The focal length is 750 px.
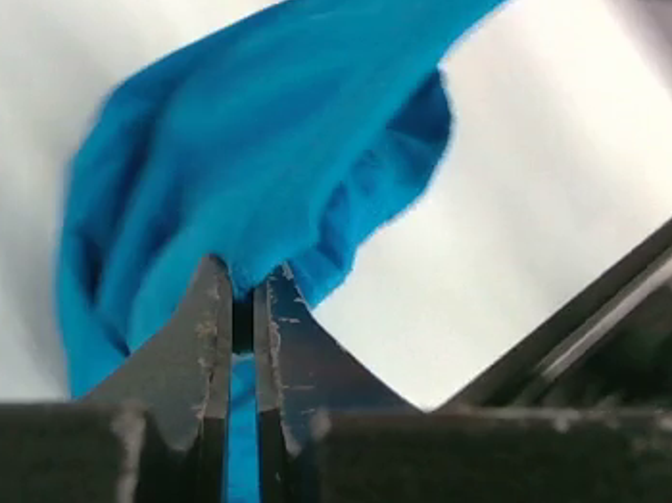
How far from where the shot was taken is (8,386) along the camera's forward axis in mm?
478

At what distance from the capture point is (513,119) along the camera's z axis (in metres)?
0.726

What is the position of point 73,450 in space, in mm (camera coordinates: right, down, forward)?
(-12, 9, 33)

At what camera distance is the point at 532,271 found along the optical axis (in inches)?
27.02

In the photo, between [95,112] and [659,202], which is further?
[659,202]

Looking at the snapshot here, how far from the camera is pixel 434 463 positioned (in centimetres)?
3.5

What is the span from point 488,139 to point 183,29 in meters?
0.297

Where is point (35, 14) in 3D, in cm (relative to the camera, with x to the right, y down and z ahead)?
(-23.4, -18.4, 55.0)

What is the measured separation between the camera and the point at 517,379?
65.5cm

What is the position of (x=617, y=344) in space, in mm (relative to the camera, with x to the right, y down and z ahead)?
(242, 79, 687)

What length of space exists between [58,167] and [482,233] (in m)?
0.364

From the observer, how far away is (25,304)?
19.48 inches

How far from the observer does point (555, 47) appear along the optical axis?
778 millimetres

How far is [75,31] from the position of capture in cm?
56.1

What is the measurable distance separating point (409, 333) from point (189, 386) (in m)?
0.541

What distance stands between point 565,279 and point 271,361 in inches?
25.28

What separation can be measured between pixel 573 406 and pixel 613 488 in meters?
0.650

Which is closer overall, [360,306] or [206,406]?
[206,406]

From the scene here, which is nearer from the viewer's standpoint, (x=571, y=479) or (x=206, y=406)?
(x=571, y=479)

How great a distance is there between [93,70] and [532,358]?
0.435m

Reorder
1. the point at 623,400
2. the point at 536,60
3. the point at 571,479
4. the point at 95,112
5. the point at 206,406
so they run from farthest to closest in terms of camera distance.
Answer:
the point at 536,60
the point at 623,400
the point at 95,112
the point at 206,406
the point at 571,479

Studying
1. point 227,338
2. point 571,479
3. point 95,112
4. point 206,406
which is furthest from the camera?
point 95,112

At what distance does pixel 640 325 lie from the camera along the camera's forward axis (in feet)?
2.337
